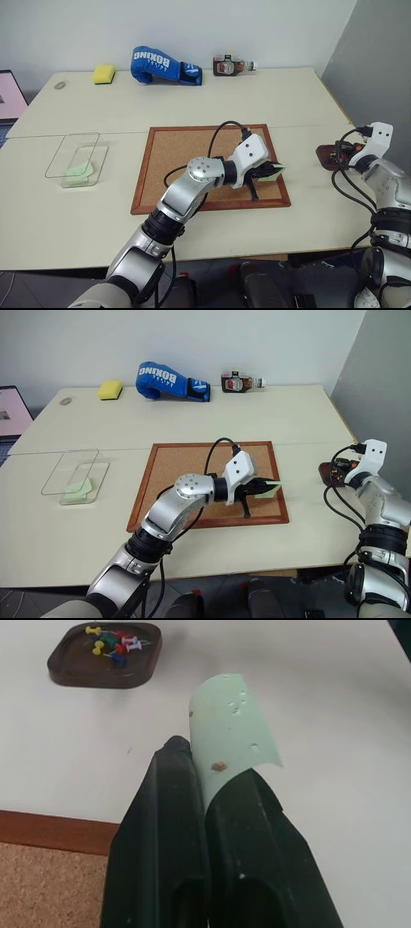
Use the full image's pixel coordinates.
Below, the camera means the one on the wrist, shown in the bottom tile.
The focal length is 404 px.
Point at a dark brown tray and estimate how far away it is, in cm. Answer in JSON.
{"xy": [65, 666], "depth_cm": 34.3}
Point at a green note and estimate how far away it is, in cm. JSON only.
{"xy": [232, 725], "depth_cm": 8.7}
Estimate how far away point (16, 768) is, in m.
0.262
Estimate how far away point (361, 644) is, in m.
0.358
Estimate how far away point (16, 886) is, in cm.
18.8
